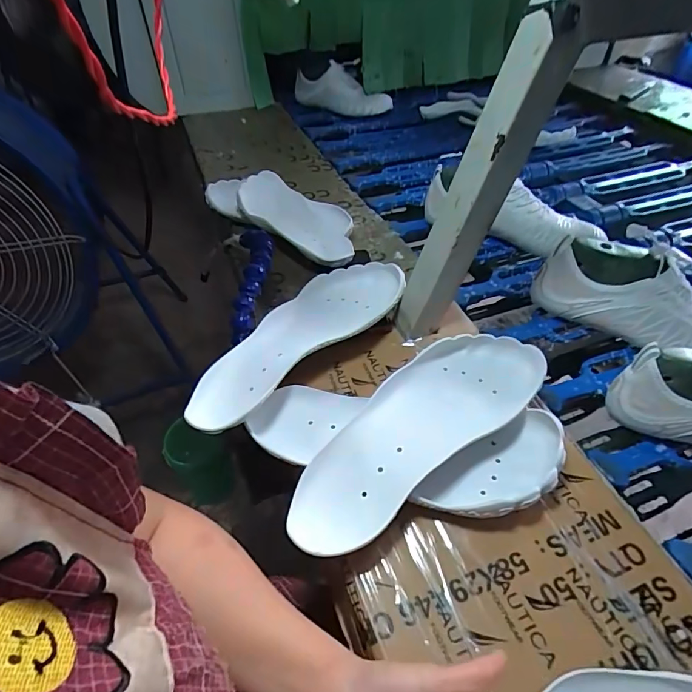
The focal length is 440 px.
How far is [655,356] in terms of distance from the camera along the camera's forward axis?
0.43 meters

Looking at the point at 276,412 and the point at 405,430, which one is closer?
the point at 405,430

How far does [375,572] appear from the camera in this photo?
336 millimetres

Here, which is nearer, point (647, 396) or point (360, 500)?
point (360, 500)

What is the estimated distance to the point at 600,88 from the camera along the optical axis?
1.37 meters

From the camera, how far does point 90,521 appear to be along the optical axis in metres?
0.18

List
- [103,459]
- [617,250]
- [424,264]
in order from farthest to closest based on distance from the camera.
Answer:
[617,250], [424,264], [103,459]

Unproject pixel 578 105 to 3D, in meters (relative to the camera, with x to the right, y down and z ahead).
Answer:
(0.677, -0.698, 1.274)

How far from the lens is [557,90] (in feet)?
1.19

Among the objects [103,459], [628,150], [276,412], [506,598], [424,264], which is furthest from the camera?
[628,150]

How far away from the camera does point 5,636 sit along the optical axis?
0.14m

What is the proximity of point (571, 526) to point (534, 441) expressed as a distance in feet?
0.24

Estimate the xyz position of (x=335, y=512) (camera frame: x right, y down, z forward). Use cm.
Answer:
(-0.8, 12.9, 33.7)

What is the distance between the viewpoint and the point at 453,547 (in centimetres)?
35.1

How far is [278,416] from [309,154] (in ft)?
2.14

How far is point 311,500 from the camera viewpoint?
34.4cm

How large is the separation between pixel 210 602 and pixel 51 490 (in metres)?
0.14

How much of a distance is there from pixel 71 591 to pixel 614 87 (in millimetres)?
1807

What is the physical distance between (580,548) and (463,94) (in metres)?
1.21

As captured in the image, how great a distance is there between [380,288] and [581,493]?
296mm

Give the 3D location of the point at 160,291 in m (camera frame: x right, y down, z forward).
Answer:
(-0.707, -0.208, 1.668)

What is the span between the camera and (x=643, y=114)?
114.6 cm

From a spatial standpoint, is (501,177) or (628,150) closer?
(501,177)
